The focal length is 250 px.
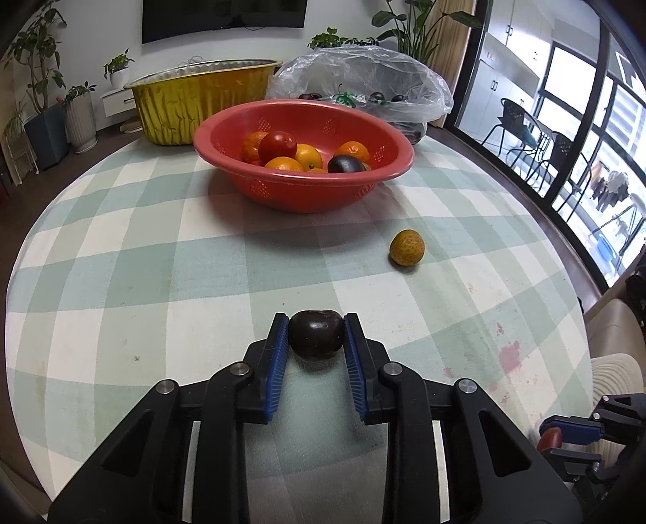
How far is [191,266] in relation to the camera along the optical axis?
157 mm

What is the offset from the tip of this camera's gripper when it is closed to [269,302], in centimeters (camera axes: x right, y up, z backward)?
(-2.7, 0.8, -1.8)

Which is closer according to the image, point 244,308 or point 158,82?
point 244,308

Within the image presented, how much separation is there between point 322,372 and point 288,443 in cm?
4.3

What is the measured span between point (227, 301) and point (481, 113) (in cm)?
321.8

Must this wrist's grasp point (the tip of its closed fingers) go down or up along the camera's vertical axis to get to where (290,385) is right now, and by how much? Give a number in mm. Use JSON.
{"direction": "down", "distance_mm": 31}

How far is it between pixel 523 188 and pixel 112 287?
263.3 centimetres

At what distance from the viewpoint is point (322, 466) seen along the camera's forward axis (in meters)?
0.089

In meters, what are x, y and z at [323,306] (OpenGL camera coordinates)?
(0.005, -0.030, -0.152)

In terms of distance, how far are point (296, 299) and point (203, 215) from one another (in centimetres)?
11.0

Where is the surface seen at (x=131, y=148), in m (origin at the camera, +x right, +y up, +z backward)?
(-0.280, 0.168, -0.275)

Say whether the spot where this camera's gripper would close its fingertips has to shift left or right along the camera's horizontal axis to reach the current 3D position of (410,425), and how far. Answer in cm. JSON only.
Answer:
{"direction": "right", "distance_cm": 2.6}

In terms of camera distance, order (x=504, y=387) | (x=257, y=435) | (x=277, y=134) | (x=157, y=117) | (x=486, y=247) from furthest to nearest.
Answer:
1. (x=157, y=117)
2. (x=486, y=247)
3. (x=277, y=134)
4. (x=504, y=387)
5. (x=257, y=435)

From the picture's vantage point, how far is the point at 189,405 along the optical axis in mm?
65

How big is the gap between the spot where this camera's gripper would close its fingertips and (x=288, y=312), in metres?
0.022

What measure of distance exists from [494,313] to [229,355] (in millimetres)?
195

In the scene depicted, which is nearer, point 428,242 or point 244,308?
point 244,308

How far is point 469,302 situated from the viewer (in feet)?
0.540

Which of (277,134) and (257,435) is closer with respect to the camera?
(257,435)

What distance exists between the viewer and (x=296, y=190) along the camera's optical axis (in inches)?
6.40

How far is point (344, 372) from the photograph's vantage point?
12.5 cm

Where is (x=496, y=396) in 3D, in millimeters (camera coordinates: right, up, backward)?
(122, -93, -115)

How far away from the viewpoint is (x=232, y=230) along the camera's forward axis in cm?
18.4

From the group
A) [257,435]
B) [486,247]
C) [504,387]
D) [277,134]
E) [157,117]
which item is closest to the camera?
[257,435]

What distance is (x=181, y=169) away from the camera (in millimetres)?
237

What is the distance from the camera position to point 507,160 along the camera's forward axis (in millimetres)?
1940

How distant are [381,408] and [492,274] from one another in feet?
0.631
